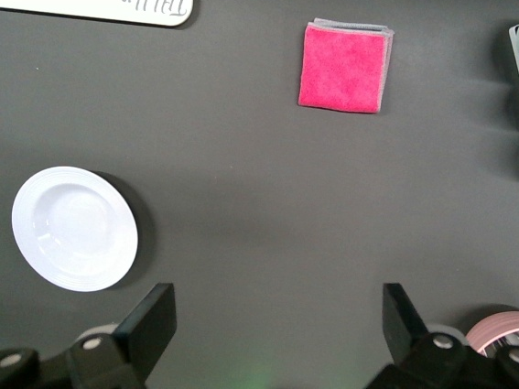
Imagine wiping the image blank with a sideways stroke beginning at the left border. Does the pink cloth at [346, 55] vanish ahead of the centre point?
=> No.
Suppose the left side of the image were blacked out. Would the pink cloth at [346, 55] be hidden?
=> No.
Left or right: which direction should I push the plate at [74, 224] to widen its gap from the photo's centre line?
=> Left.
